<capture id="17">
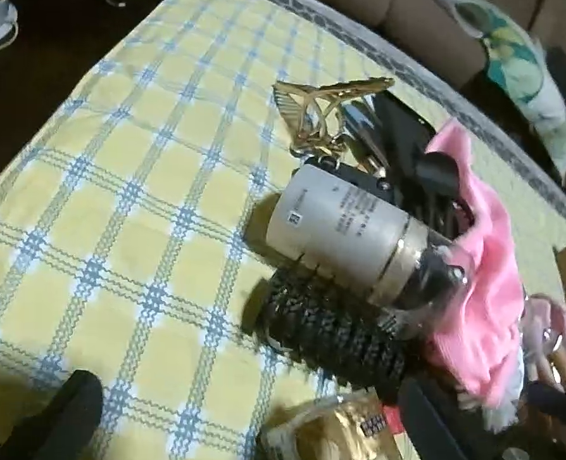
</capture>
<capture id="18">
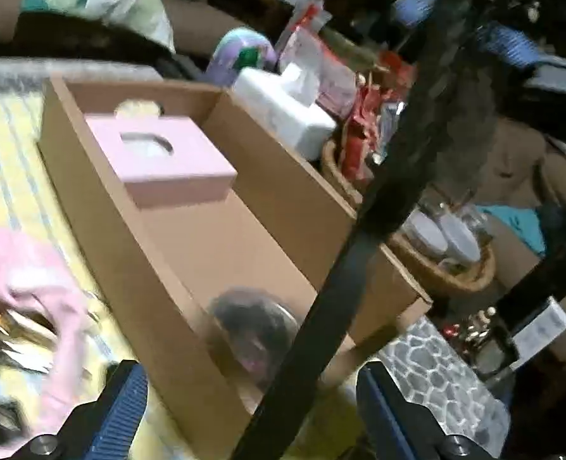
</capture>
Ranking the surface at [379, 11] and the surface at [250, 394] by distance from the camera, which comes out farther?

the surface at [379, 11]

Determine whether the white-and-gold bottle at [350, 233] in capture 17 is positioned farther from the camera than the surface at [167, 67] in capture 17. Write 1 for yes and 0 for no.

0

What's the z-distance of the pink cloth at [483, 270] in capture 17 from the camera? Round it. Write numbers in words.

nineteen centimetres

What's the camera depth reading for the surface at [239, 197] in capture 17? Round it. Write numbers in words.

twenty-one centimetres

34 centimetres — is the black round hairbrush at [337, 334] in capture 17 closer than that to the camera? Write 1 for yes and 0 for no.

1

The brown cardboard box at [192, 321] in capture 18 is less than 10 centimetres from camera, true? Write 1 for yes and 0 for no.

0

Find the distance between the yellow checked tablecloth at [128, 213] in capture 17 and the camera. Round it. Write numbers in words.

seventeen centimetres

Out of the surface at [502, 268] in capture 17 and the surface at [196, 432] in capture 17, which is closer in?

the surface at [196, 432] in capture 17

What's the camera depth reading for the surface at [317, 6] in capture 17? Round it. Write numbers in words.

forty-seven centimetres

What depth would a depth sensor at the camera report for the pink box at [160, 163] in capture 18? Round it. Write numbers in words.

thirty-eight centimetres

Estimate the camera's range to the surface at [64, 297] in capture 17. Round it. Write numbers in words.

fourteen centimetres

